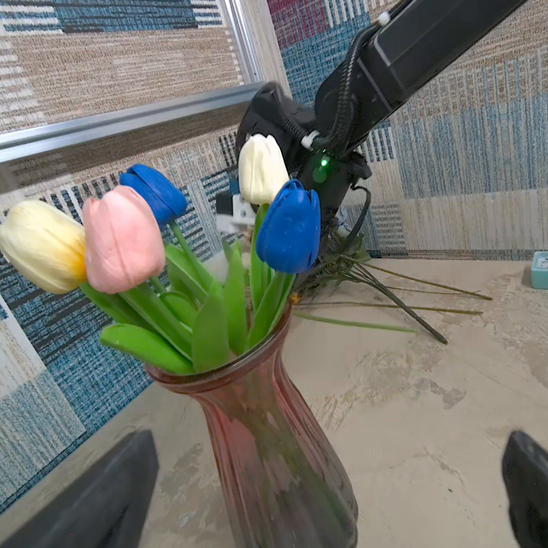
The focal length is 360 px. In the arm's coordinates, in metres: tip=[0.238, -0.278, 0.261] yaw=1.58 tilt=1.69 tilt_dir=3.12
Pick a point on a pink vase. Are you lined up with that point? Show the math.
Pink vase: pixel (289, 499)
Where the gripper would land if lowered straight down: below the image
Offset right in the image ~ -0.067 m
Offset up in the image ~ 0.113 m
Image right, in the arm's axes = (cos(yaw), sin(yaw)) = (cos(1.58), sin(1.58)) = (-0.009, 1.000)
Image up, in the arm's axes = (-sin(yaw), cos(yaw)) = (-1.000, -0.009)
Move = offset right * image right + offset up * image up = -0.067 * (-0.009, 1.000) + 0.113 * (-1.000, -0.009) = (-0.112, -0.068) m
Target = tip + move = (0.238, -0.278) + (-0.112, -0.068) = (0.126, -0.346) m
Length of the move = sqrt((-0.112)**2 + (-0.068)**2) = 0.131 m
Lined up (within 0.02 m)? 0.131 >= 0.02, so no
